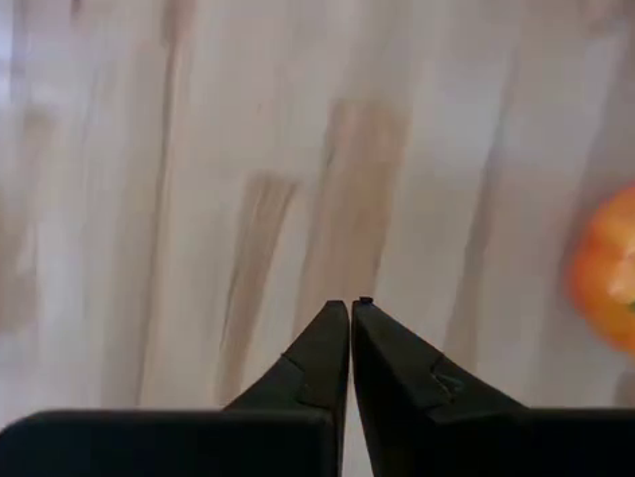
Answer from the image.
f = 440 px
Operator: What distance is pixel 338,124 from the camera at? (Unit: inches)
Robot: ~9.6 inches.
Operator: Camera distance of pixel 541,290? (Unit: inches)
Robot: ~9.1 inches.
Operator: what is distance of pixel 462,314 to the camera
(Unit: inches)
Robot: ~9.5 inches.
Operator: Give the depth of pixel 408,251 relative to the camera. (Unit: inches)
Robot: ~9.6 inches.
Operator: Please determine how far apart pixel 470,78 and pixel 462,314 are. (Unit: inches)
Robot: ~4.9 inches.
